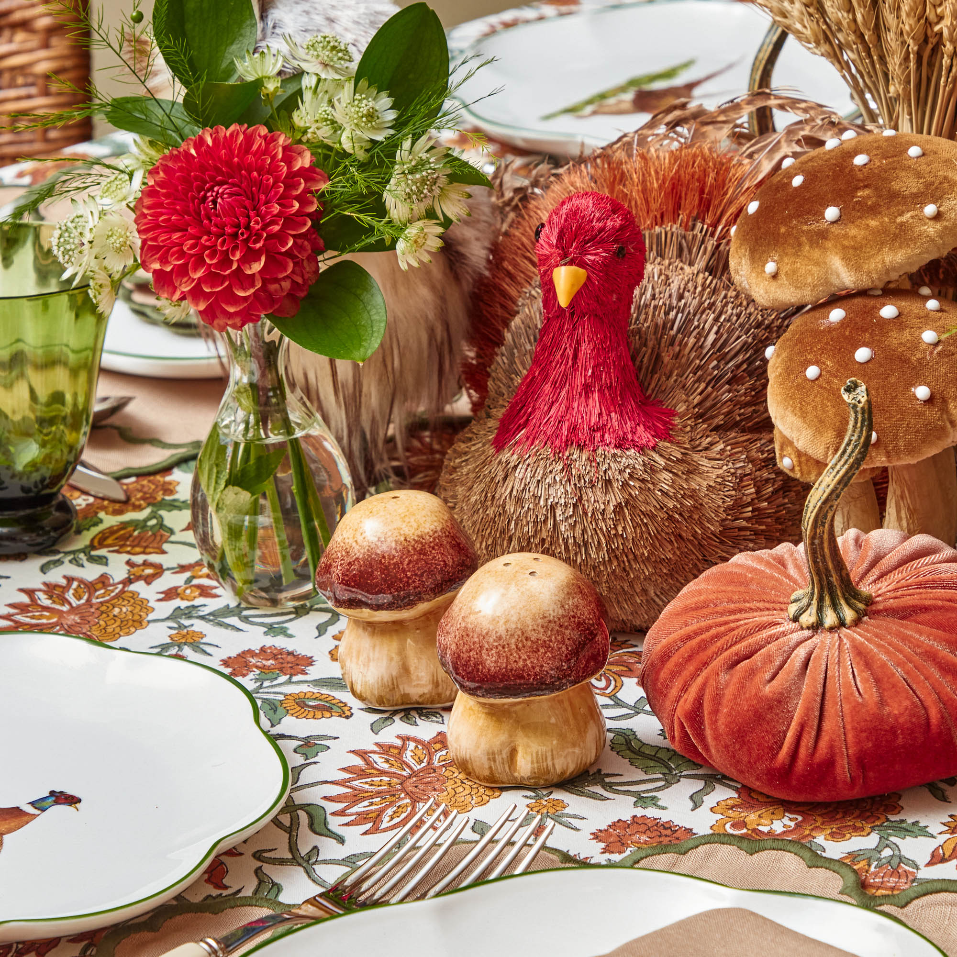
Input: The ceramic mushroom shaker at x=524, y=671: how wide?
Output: That'd be about 2.0 inches.
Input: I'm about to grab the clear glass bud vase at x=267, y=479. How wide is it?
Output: Close to 2.5 inches.
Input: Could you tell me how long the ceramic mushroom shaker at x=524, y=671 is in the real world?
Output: 3.0 inches or so.
